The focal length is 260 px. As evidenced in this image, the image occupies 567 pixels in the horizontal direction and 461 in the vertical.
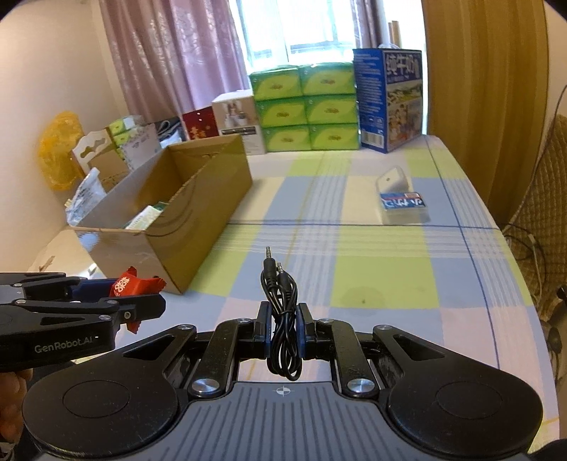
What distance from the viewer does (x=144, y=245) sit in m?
0.32

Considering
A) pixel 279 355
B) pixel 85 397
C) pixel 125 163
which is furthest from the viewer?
pixel 125 163

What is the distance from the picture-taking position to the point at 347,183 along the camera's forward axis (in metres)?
0.55

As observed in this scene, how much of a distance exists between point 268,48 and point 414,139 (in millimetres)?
1307

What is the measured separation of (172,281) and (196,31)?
5.481 ft

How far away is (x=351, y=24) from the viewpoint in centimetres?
113.2

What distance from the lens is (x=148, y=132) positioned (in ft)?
4.22

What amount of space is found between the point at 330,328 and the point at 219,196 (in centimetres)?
42.0

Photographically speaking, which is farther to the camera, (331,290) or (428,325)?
(331,290)

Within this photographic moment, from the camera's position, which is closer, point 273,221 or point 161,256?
point 161,256

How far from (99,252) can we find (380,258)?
46.4cm

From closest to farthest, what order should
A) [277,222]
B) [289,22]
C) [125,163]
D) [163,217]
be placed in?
[163,217], [277,222], [125,163], [289,22]

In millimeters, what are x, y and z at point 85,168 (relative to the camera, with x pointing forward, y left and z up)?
(1158, 1121, 435)

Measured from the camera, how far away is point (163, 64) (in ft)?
4.37

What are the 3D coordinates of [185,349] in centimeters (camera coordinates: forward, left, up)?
(7.6, 3.1, -3.3)

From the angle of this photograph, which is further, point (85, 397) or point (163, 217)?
point (163, 217)

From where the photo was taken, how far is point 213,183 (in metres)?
0.45

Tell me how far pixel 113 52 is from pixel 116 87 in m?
0.33

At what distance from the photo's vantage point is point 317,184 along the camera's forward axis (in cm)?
56.6

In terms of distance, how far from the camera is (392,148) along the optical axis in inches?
24.89

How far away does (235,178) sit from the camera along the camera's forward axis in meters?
0.53

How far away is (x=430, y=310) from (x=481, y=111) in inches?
28.67

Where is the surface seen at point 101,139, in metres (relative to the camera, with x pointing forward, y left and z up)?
(1.289, 1.140, 0.665)
